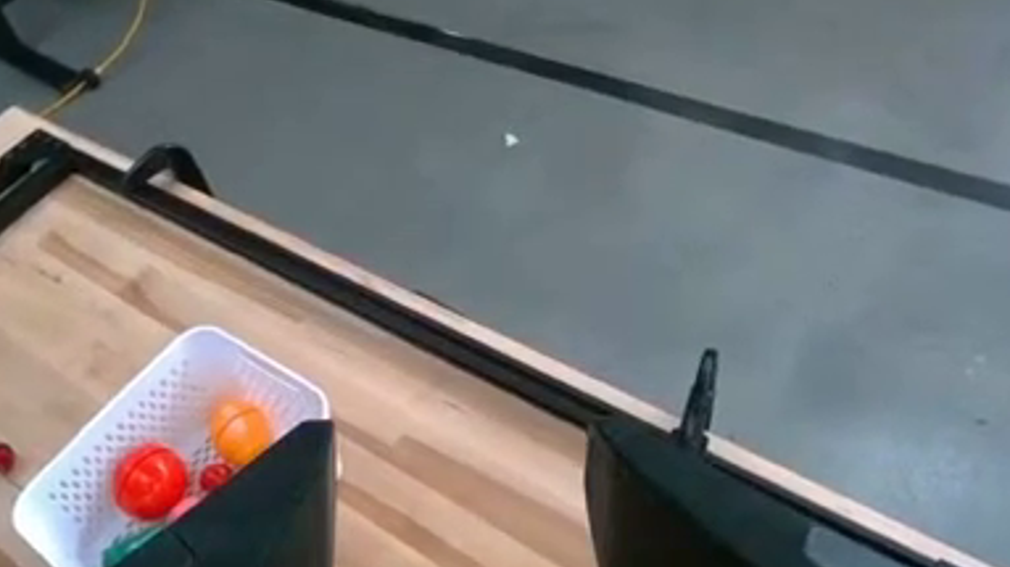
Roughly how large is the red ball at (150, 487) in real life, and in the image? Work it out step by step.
Actual size ≈ 5.3 cm
Edge pixels: (150, 444), (150, 518)
Apparent size = 518 − 444 = 74 px
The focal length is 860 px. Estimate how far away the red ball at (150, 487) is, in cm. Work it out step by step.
Distance = focal length × actual size / apparent size = 860 × 5.3 / 74 = 61.6 cm
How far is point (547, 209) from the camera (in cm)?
199.6
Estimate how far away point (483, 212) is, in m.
2.02
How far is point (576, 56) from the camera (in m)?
2.34
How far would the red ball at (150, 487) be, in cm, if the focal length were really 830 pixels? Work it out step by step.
Distance = focal length × actual size / apparent size = 830 × 5.3 / 74 = 59.4 cm
